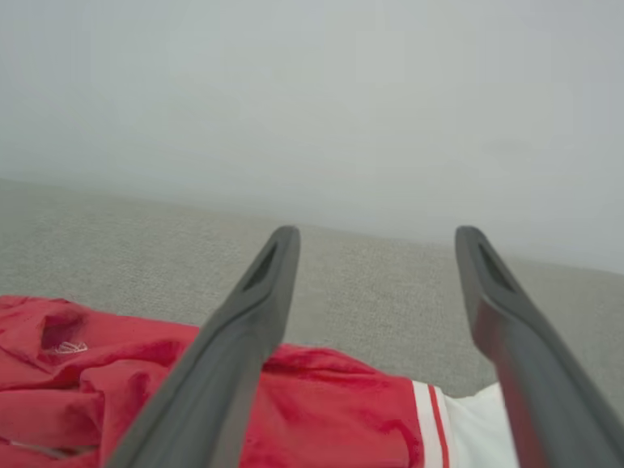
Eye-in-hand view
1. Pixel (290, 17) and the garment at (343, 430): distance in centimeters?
49.5 cm
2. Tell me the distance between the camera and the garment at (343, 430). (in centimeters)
21.4 cm
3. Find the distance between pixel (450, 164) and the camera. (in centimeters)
54.3 cm
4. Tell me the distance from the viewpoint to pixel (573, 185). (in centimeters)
49.9 cm
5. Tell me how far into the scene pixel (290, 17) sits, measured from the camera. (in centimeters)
51.6 cm
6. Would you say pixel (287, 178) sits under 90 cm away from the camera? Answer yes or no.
yes
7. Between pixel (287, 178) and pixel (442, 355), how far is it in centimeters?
42.4 cm
